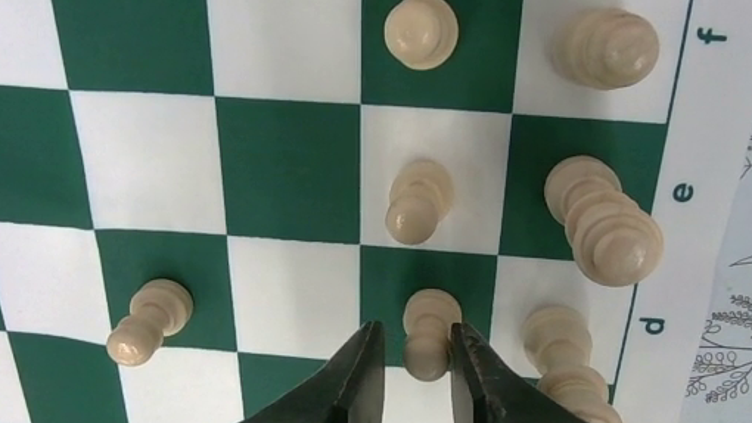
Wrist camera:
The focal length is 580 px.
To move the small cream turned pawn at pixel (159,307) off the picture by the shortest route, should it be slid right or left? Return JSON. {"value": "left"}
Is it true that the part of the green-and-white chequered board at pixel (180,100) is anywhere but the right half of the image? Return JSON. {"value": "yes"}
